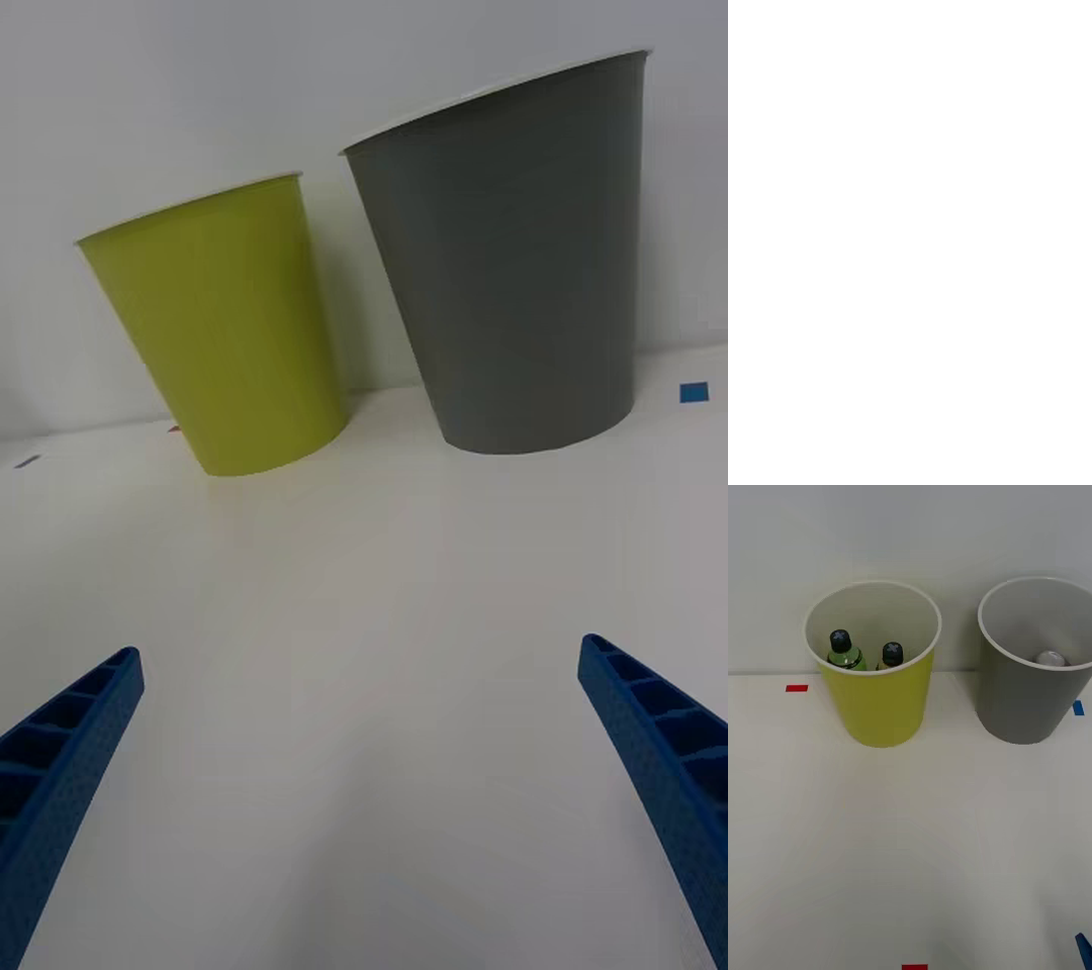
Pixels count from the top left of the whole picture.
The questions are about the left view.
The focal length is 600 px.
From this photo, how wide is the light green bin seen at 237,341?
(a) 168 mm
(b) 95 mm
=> a
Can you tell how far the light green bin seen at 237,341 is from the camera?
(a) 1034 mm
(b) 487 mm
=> b
